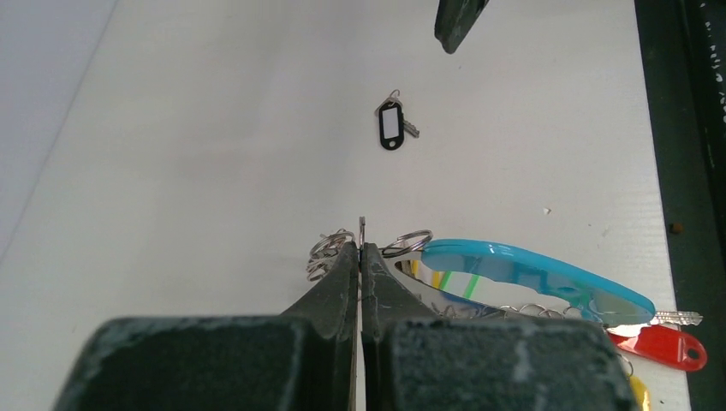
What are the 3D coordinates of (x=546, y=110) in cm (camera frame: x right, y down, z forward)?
(14.5, -7.9, 29.5)

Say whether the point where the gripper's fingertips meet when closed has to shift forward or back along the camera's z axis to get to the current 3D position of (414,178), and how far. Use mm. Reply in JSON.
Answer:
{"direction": "forward", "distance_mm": 164}

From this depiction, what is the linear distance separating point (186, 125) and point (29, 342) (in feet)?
0.955

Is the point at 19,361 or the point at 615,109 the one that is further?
the point at 19,361

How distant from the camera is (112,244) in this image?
410mm

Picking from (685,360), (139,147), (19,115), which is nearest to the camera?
(685,360)

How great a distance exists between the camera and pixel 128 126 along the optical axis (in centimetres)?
47.6

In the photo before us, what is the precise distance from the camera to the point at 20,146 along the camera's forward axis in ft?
1.599

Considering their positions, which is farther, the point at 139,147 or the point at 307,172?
the point at 139,147

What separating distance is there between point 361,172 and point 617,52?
0.228 metres

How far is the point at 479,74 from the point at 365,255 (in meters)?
0.261

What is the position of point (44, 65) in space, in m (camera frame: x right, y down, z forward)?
(-0.452, -0.201, 0.514)

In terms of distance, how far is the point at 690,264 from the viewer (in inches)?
9.45

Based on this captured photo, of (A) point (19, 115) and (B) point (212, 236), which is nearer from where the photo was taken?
(B) point (212, 236)

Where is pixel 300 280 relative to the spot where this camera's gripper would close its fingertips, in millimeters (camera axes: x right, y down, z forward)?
(-54, 44, 168)

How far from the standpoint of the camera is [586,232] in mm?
255

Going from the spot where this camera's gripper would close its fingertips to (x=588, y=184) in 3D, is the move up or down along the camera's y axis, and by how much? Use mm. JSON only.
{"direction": "up", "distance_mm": 35}

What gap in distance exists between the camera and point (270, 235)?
34.3cm

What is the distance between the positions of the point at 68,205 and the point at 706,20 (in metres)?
0.670

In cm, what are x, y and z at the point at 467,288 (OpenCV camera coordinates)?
(7.4, 5.9, 27.0)

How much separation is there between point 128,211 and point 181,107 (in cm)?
13.9

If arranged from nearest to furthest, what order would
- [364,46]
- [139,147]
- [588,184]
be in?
1. [588,184]
2. [364,46]
3. [139,147]

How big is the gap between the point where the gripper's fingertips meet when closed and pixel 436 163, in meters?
0.181

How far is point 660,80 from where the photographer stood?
285 mm

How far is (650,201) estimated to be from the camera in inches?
9.79

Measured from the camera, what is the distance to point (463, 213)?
28.9 centimetres

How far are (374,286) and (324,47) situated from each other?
0.367 meters
